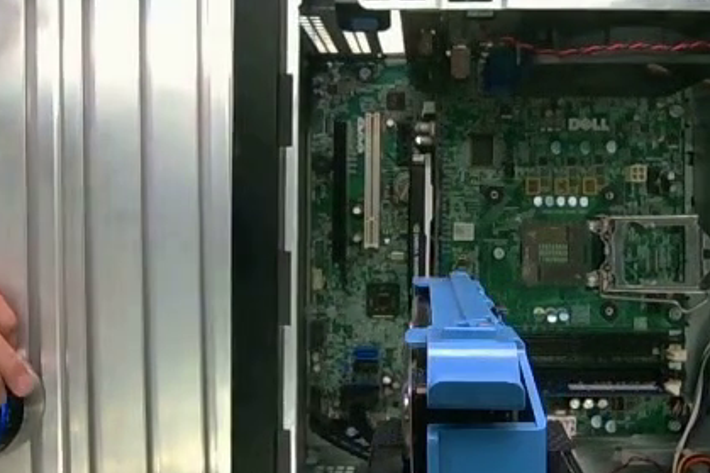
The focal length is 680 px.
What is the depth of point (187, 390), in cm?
45.5
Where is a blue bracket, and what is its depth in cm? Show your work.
Pixel: (487, 461)
Opposite edges: (426, 430), (544, 420)
Span in the image = √((544 − 426)² + (430 − 420)²) = 118 px
Real span ≈ 2.2 cm
Depth = focal length × real span ÷ span in the image = 680 × 2.2 ÷ 118 = 12.7 cm
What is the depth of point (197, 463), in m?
0.45
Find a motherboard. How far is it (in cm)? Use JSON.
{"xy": [554, 199], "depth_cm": 43.4}
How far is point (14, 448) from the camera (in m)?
0.46
